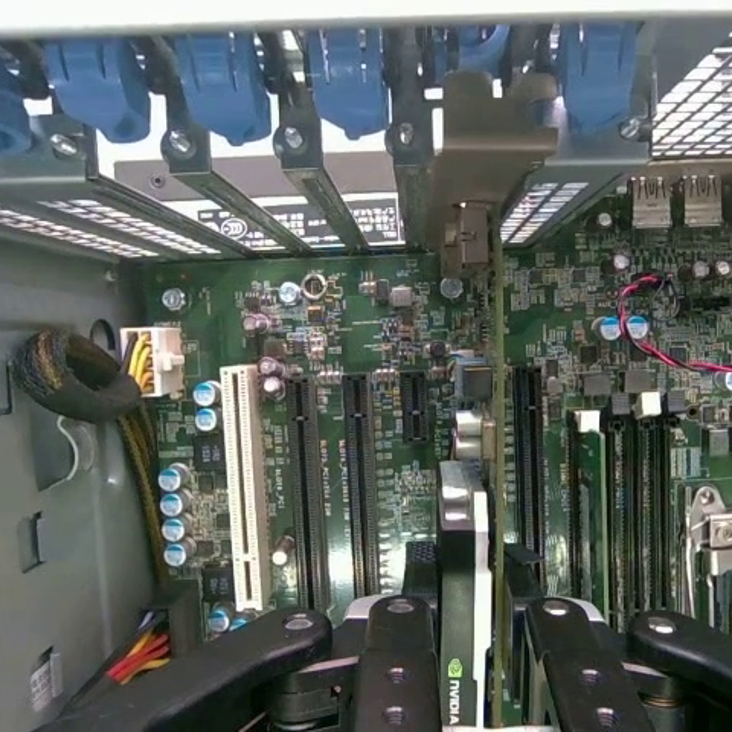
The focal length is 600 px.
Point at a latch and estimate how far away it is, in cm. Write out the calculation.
Location: (353, 67)
Edges: (311, 88), (382, 77)
Size in the image = sqrt((382 - 311)^2 + (88 - 77)^2) = 72 px
True size ≈ 1.2 cm
Depth = focal length * true size / size in the image = 600 * 1.2 / 72 = 10.0 cm
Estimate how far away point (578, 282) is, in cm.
22.0
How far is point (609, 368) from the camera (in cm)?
22.1
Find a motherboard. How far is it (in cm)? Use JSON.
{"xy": [687, 337], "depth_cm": 22.2}
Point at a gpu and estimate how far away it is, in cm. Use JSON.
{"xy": [461, 641], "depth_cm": 12.9}
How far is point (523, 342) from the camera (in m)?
0.220
